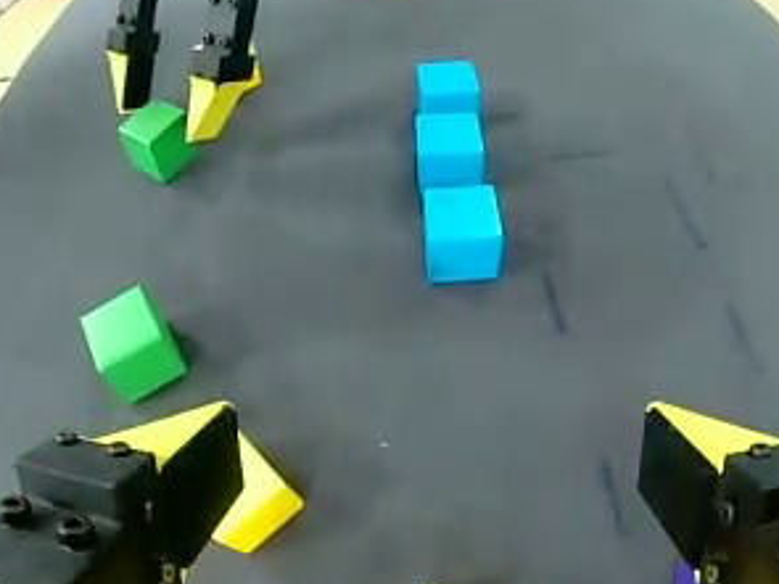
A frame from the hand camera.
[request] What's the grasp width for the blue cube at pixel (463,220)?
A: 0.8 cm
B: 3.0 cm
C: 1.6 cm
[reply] B
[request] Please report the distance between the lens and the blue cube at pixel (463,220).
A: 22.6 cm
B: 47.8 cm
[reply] A
